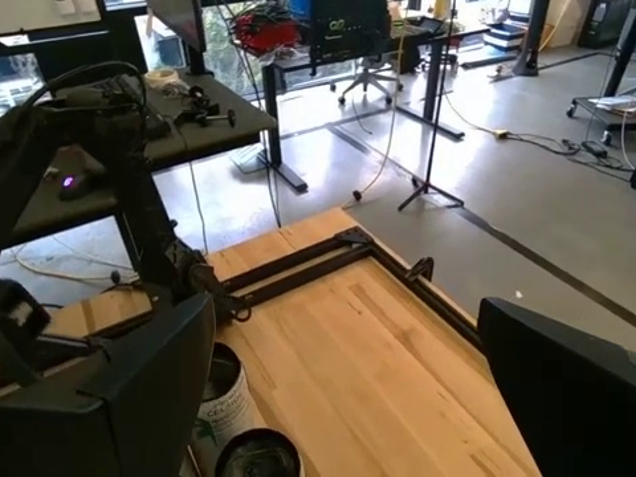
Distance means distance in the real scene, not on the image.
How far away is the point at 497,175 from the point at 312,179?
124.7 centimetres

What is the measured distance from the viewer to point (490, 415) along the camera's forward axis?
609mm

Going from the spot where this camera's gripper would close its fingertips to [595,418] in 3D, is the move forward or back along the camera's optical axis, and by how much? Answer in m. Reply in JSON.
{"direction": "back", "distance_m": 0.040}

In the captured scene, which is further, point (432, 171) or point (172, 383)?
point (432, 171)

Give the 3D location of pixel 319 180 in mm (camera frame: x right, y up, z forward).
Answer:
(13, 387, 2888)

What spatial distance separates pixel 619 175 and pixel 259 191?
2406 mm

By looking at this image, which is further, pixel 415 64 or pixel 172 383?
pixel 415 64

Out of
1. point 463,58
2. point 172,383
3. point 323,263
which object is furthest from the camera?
point 463,58

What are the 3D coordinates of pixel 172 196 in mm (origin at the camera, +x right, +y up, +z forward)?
(-936, 270, 2764)

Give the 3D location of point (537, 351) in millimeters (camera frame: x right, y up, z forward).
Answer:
(43, -22, 83)

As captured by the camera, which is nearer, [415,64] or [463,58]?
[415,64]

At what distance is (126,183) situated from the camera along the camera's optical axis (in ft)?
1.75

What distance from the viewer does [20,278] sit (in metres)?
2.12

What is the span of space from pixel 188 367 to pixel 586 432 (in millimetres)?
73

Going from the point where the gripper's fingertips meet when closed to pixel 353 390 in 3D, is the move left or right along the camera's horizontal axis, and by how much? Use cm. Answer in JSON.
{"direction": "right", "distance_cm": 4.2}

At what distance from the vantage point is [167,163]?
991 mm

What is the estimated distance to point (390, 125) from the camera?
3555mm

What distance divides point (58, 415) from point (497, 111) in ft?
13.59

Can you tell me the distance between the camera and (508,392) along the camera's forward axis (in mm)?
95

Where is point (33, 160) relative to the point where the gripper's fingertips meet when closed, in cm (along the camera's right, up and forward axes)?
(-28.5, 9.3, 30.1)

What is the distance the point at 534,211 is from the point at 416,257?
874mm

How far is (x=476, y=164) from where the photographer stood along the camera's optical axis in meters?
3.01

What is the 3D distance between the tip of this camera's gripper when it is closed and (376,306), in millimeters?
688

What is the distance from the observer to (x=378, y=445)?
578mm

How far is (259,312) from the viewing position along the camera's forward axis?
777 millimetres

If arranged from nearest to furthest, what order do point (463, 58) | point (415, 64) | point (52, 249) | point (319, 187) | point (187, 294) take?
point (187, 294), point (52, 249), point (319, 187), point (415, 64), point (463, 58)

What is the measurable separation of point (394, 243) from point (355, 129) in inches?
59.21
